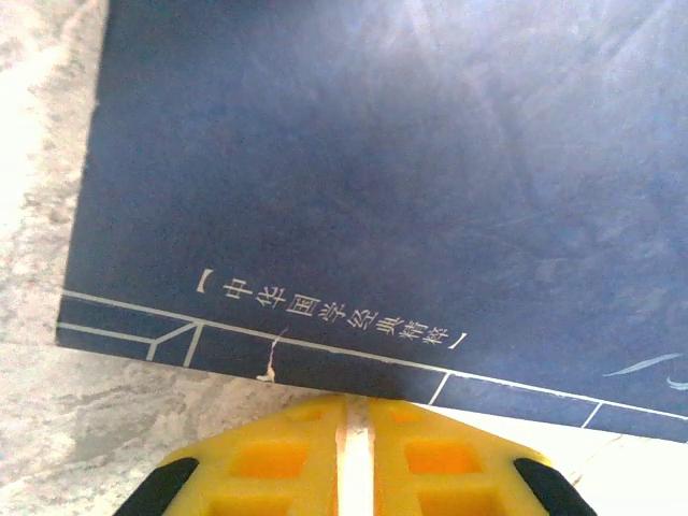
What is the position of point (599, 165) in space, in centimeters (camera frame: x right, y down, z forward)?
(4.9, -1.8, 8.2)

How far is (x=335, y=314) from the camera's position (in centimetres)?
7.9

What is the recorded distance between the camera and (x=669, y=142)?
0.085 m

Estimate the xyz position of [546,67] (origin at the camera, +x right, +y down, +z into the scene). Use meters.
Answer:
(0.034, -0.033, 0.071)

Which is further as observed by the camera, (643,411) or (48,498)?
(643,411)

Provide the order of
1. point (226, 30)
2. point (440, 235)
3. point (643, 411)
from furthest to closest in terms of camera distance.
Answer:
1. point (643, 411)
2. point (440, 235)
3. point (226, 30)

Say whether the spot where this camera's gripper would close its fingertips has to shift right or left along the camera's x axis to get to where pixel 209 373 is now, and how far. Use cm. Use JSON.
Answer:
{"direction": "left", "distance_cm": 2.8}

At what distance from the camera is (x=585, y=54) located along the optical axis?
0.072 m

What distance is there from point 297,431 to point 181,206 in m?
0.042

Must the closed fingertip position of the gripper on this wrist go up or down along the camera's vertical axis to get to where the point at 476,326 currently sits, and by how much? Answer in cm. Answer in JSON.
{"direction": "up", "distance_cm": 2.1}

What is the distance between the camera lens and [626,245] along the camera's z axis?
3.61 inches

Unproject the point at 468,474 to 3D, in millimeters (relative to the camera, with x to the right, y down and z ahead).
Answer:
(17, 31, 59)

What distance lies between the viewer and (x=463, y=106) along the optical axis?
7.0 centimetres

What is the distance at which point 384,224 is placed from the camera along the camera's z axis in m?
0.074

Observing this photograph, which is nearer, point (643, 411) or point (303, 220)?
point (303, 220)

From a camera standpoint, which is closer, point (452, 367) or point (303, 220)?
point (303, 220)

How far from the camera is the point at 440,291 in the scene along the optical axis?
0.083 metres

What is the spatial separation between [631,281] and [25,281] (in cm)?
11.9

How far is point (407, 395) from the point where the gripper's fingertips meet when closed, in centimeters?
1.3

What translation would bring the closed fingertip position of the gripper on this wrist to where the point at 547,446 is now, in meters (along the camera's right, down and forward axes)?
(0.056, 0.019, 0.027)

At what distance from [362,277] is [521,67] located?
0.045 m

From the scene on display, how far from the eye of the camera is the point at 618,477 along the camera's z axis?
14.1 cm

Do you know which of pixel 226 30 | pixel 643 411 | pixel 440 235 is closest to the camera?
pixel 226 30

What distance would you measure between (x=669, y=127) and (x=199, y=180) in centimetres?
9.0

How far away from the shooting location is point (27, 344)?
67mm

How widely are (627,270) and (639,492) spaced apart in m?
0.107

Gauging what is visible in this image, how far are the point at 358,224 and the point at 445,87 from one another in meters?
0.026
